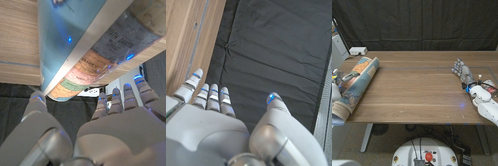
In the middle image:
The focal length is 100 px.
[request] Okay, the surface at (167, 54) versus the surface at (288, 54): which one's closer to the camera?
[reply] the surface at (167, 54)
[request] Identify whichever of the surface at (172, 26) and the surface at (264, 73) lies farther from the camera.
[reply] the surface at (264, 73)
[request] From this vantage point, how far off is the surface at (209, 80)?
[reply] 0.574 metres
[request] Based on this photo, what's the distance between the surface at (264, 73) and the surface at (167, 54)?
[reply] 0.624 metres
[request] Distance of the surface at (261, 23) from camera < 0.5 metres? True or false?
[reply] false
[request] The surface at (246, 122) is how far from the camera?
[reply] 0.665 metres
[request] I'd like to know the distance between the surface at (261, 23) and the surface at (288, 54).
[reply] 0.279 metres
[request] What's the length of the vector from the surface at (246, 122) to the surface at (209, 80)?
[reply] 0.345 metres
